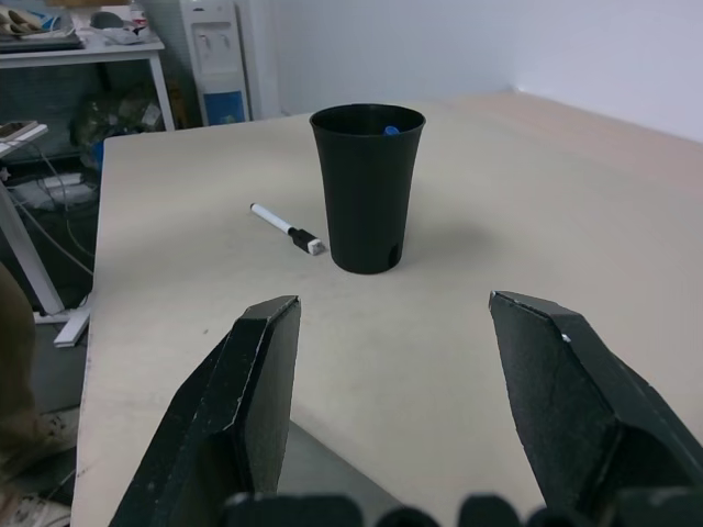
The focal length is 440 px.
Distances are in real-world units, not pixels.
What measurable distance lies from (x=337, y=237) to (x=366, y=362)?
99 mm

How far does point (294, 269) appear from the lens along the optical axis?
0.334 metres

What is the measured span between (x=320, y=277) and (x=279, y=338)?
0.246 meters

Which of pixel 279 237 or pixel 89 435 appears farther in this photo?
pixel 279 237

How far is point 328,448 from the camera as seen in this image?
204 mm

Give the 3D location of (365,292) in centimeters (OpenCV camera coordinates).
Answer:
(1.3, 2.2, 31.3)

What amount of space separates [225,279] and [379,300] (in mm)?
115

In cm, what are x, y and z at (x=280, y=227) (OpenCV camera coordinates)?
(-5.8, -3.0, 37.8)

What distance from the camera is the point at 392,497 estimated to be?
0.184m

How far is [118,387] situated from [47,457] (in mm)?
938

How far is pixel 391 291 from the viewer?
0.315 metres

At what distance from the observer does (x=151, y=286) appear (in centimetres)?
31.6

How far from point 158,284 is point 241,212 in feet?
0.392

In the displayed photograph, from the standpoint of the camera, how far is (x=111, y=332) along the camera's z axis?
0.900ft

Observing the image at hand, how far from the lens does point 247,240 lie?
36.7 centimetres

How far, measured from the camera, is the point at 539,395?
7.7cm

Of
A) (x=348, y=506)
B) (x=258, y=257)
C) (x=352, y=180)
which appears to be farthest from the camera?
(x=258, y=257)

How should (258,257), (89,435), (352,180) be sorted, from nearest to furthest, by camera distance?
1. (89,435)
2. (352,180)
3. (258,257)

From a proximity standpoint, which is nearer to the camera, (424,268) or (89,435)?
(89,435)

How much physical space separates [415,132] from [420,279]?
0.112 m

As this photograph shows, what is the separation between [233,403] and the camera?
6.3 cm

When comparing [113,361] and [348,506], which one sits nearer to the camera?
[348,506]

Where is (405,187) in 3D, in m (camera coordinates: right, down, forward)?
(0.040, -0.051, 0.293)
